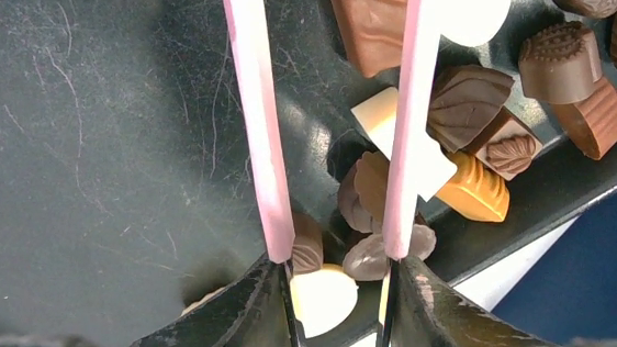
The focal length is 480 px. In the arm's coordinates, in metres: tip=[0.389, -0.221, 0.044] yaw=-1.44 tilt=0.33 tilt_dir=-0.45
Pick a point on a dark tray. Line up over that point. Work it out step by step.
Dark tray: pixel (65, 211)
Spot straight below the gripper: (323, 188)
Error right in the picture ≈ -0.088 m
Error up in the picture ≈ 0.004 m
Picture right, in the arm's axes = (cos(yaw), sin(yaw)) = (cos(-1.44), sin(-1.44)) = (0.130, -0.991)
Picture up, in the arm's axes = (-sin(yaw), cos(yaw)) = (0.991, 0.130)
Move = error right × picture right + error up × picture up = -0.088 × (0.130, -0.991) + 0.004 × (0.991, 0.130) = (-0.007, 0.088) m
Target = tip + move = (0.389, -0.221) + (-0.007, 0.088) = (0.382, -0.133) m
Length of the move = √((-0.007)² + 0.088²) = 0.088 m
Already lined up (within 0.02 m)? 0.088 ≥ 0.02, so no
